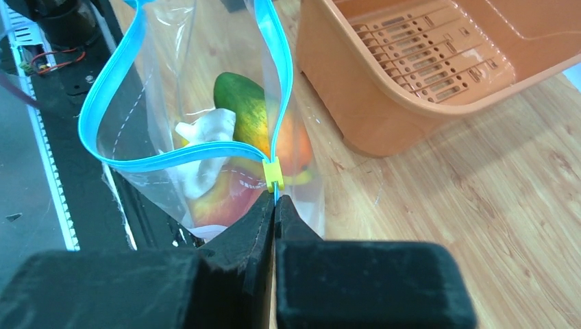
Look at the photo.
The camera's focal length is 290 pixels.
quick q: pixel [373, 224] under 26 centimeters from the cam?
no
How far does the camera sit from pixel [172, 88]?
41.5 centimeters
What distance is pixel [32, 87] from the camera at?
39.5 centimeters
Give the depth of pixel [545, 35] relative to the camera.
45.0 centimeters
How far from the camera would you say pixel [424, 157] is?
44.1 centimeters
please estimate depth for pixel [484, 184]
43.8 centimeters
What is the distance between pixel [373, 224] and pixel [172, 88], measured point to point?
33.5 centimeters
